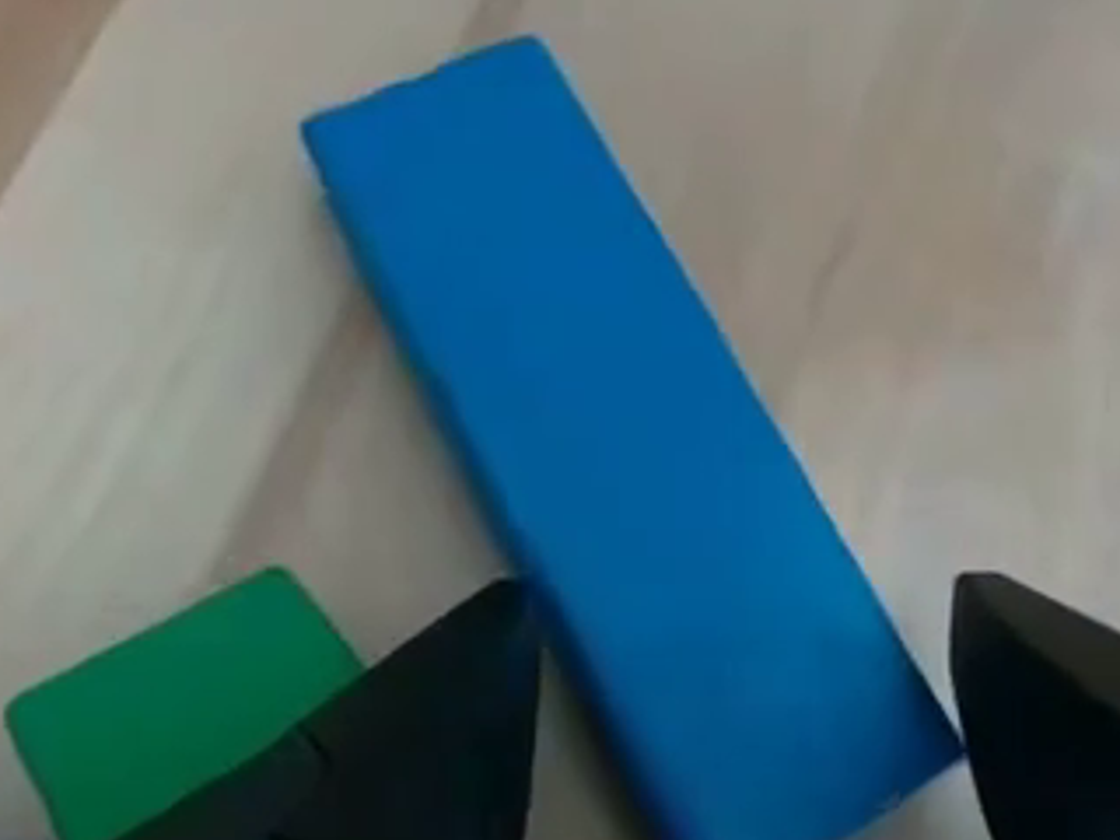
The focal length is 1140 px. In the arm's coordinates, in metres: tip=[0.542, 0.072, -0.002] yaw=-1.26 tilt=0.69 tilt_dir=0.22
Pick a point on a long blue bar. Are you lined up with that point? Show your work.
Long blue bar: at (621, 544)
Spot straight below the gripper: (737, 624)
Offset right in the image: about -0.012 m
Offset up in the image: about 0.004 m
Image right, in the arm's axes = (cos(yaw), sin(yaw)) = (cos(-1.26), sin(-1.26)) = (0.306, -0.952)
Image up, in the arm's axes = (-sin(yaw), cos(yaw)) = (0.952, 0.306)
Move = offset right * image right + offset up * image up = -0.012 * (0.306, -0.952) + 0.004 * (0.952, 0.306) = (0.000, 0.013) m
Target = tip + move = (0.542, 0.072) + (0.000, 0.013) = (0.542, 0.085) m
Distance to move = sqrt(0.000^2 + 0.013^2) = 0.013 m
Lined up (within 0.02 m)? 0.013 < 0.02, so yes
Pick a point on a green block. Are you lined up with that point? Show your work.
Green block: at (183, 729)
Spot straight below the gripper: (737, 624)
Offset right in the image: about -0.046 m
Offset up in the image: about -0.012 m
Image right, in the arm's axes = (cos(yaw), sin(yaw)) = (cos(-1.26), sin(-1.26)) = (0.306, -0.952)
Image up, in the arm's axes = (-sin(yaw), cos(yaw)) = (0.952, 0.306)
Move = offset right * image right + offset up * image up = -0.046 * (0.306, -0.952) + (-0.012) * (0.952, 0.306) = (-0.026, 0.040) m
Target = tip + move = (0.542, 0.072) + (-0.026, 0.040) = (0.516, 0.112) m
Distance to move = sqrt((-0.026)^2 + 0.040^2) = 0.048 m
Lined up (within 0.02 m)? 0.048 >= 0.02, so no
